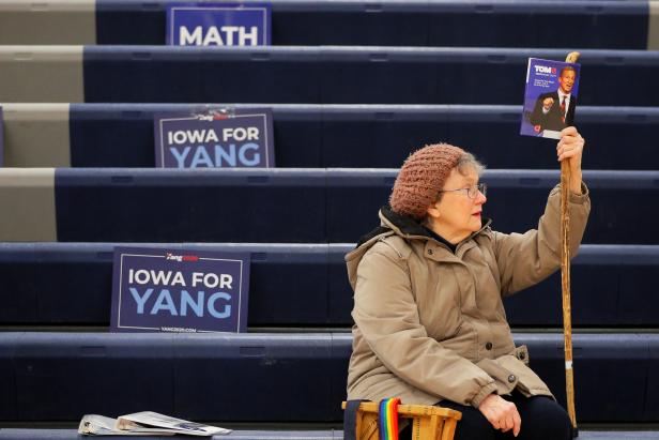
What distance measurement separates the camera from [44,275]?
574 centimetres

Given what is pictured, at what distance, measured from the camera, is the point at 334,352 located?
523 centimetres

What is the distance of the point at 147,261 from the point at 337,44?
2.27 m

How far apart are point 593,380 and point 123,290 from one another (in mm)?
1234

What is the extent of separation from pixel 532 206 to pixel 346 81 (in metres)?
1.19

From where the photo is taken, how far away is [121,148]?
21.7 ft

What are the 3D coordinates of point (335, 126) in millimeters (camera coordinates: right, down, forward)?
(18, -283, 6594)

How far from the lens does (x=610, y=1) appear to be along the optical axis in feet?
25.2

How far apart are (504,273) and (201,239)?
1.57 m

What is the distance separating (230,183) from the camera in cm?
608

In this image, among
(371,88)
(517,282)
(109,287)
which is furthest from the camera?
(371,88)

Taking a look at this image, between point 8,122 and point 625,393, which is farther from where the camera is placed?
point 8,122

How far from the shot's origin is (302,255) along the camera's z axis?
5719mm

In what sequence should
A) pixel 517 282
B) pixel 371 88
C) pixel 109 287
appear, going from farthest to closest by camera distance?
pixel 371 88 → pixel 109 287 → pixel 517 282

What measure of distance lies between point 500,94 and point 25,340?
234 cm

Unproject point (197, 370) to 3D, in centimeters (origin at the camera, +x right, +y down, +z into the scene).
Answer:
(-32, 37, 525)

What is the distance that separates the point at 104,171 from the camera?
20.1 ft

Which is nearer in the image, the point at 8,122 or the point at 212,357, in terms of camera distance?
the point at 212,357

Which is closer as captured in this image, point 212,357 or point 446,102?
point 212,357

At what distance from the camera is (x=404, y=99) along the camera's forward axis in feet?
23.3

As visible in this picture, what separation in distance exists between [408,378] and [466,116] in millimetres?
2350

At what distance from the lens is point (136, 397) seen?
17.3 feet

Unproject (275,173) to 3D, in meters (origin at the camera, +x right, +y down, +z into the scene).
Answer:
(-0.15, -0.13, 6.08)
